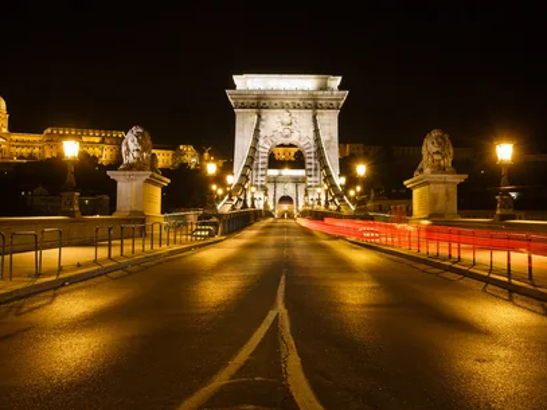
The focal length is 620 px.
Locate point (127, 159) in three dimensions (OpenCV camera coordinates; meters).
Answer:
(-6.09, -1.90, 25.46)

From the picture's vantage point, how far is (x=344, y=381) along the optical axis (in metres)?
5.20

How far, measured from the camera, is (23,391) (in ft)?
16.1

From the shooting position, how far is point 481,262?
595 inches

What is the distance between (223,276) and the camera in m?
13.2

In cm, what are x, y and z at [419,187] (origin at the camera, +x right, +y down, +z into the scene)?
(579, -69, 2445)

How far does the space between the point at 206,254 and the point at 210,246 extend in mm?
4475

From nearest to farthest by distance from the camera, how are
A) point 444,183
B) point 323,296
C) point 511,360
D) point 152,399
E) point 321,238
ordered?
1. point 152,399
2. point 511,360
3. point 323,296
4. point 444,183
5. point 321,238

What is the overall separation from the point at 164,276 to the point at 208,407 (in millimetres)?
8955

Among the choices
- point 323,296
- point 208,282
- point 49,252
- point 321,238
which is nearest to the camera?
point 323,296

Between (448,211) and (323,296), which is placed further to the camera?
(448,211)

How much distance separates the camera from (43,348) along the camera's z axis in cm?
638

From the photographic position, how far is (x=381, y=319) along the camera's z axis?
26.7 ft

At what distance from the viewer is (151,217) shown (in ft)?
85.6

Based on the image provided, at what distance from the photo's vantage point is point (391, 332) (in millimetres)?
7249

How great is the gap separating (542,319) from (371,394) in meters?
4.44

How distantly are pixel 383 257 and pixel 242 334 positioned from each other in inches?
493

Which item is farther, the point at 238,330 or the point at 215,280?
the point at 215,280

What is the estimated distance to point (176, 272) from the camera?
14.1 meters

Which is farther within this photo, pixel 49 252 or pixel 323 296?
pixel 49 252

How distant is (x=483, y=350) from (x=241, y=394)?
2.93 meters

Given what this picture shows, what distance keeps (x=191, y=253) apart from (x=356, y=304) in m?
11.7

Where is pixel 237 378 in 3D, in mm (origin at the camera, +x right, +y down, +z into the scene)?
(-308, 1469, 5206)
